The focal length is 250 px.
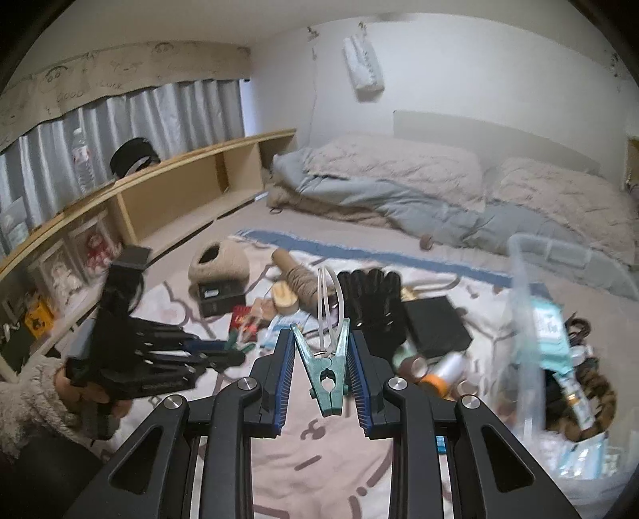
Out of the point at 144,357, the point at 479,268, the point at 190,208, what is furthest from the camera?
the point at 190,208

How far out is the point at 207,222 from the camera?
0.887 m

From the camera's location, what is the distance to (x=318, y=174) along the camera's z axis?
2.848ft

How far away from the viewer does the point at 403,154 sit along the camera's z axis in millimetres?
783

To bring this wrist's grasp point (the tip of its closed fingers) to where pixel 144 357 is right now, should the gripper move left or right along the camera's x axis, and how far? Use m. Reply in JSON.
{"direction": "left", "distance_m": 0.150}

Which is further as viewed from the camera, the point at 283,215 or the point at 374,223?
the point at 283,215

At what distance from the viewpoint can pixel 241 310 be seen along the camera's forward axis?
48.1cm

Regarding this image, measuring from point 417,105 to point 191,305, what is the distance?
1.207 metres

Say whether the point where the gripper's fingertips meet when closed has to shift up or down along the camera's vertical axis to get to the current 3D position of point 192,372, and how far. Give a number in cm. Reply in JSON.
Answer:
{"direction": "down", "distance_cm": 4.4}

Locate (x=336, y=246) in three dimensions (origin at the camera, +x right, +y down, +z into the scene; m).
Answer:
(0.042, -0.079, 0.703)

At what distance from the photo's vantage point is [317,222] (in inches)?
34.72

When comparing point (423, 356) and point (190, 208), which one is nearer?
point (423, 356)

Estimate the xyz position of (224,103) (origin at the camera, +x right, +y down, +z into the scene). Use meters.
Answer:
(-0.551, -0.966, 1.061)

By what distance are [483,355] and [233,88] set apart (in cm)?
162.6

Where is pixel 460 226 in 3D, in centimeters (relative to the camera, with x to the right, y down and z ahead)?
(42.4, -14.5, 66.0)

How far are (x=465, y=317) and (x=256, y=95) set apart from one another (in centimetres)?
156.4

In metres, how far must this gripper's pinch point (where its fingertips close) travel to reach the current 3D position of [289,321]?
0.331

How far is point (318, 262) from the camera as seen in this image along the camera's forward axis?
0.591 metres

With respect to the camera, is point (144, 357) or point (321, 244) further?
point (321, 244)

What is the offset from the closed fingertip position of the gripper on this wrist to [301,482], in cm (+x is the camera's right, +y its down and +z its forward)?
(-2.5, 21.4, 8.8)

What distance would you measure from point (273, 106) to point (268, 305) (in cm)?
127.7

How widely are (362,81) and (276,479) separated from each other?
1303 mm

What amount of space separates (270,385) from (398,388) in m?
0.044

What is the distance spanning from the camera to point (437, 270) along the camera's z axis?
0.545 metres

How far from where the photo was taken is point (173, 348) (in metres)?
0.216

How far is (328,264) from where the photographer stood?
581mm

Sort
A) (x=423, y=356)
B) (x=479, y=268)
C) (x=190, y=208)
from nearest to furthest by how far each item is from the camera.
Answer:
(x=423, y=356)
(x=479, y=268)
(x=190, y=208)
